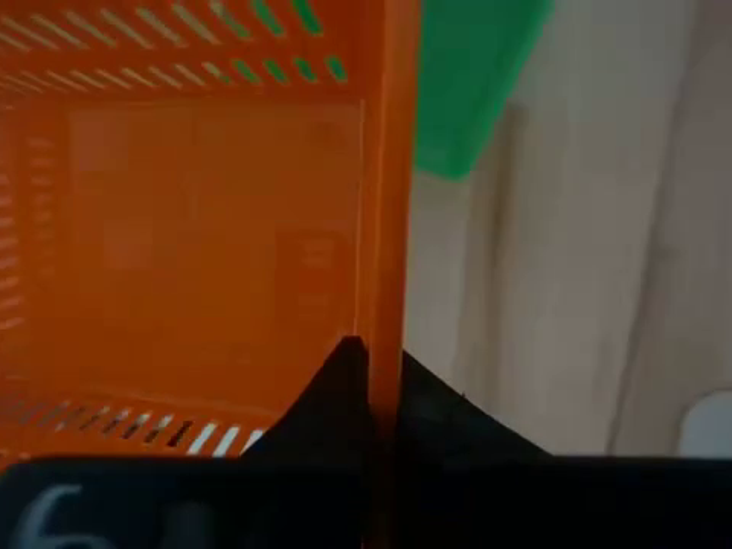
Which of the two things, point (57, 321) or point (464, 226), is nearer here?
point (57, 321)

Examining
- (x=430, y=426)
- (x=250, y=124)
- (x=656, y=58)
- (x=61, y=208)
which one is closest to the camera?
(x=430, y=426)

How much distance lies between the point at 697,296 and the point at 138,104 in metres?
0.288

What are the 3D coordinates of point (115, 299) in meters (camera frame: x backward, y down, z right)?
(-0.211, 0.011, -0.112)

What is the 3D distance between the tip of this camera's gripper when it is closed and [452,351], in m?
0.205

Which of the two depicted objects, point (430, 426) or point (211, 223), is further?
point (211, 223)

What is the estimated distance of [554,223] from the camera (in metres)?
0.279

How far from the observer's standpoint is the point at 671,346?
0.914ft

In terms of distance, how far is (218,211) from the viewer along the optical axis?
0.635 ft

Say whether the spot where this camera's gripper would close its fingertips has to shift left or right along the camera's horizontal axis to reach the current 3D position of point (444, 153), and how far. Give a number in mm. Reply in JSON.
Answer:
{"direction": "right", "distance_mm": 42}

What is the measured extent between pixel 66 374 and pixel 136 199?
0.306 ft

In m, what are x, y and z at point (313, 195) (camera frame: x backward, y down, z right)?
(-0.185, -0.029, -0.020)

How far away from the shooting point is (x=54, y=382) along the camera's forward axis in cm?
22.2

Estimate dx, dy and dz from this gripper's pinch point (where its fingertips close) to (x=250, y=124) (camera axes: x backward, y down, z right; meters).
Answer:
(-0.075, -0.077, -0.045)

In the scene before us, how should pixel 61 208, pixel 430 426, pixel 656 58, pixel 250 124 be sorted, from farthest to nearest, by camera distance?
pixel 656 58
pixel 61 208
pixel 250 124
pixel 430 426

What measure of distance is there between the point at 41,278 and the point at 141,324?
0.054 metres

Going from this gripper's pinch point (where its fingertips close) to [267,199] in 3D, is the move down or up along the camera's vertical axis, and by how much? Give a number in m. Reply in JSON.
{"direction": "up", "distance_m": 0.049}

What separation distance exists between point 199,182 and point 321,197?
5.1 centimetres

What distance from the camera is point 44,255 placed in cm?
21.3

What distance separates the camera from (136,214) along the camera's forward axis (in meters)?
0.202

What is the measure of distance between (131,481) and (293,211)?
0.524 feet

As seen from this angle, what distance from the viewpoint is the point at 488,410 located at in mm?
308

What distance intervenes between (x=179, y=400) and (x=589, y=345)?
8.74 inches

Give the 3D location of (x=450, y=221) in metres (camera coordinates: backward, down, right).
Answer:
(-0.291, -0.030, 0.048)

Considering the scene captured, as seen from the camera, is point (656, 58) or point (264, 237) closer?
point (264, 237)

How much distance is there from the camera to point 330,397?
0.247 ft

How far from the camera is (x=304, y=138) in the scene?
0.596 feet
